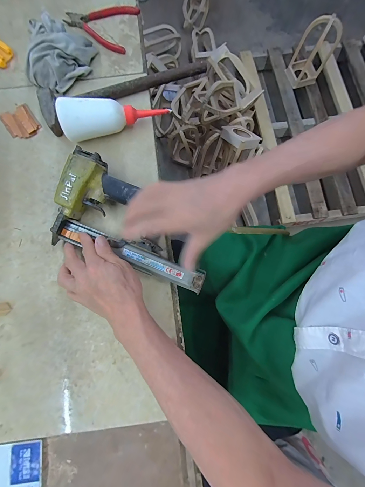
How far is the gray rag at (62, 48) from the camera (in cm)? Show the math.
Opposite edges: (60, 21), (60, 95)
Real size across the view ~ 13.7 cm
Size in pixels = 95 - 21 = 74 px
Focal length ~ 210 px
Distance = focal length * real size / size in pixels = 210 * 13.7 / 74 = 38.9 cm
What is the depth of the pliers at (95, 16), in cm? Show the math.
Opposite edges: (66, 13), (140, 13)
Real size across the view ~ 15.2 cm
Size in pixels = 140 - 66 = 74 px
Distance = focal length * real size / size in pixels = 210 * 15.2 / 74 = 43.1 cm
